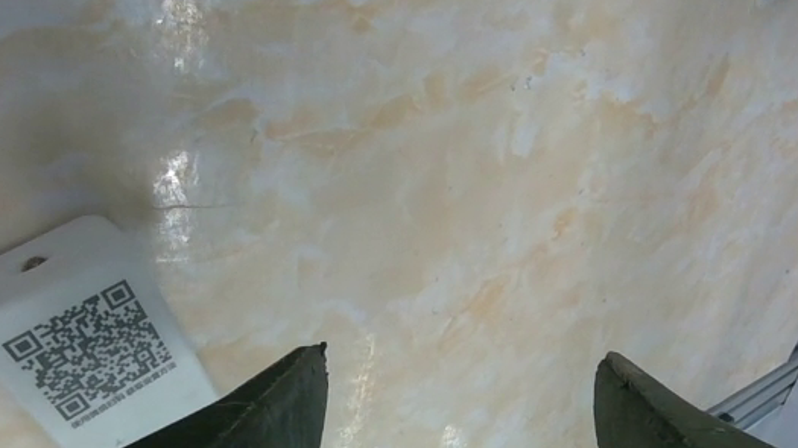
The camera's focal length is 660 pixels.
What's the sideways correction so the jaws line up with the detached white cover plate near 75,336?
78 mm left to line up with the detached white cover plate near 75,336.

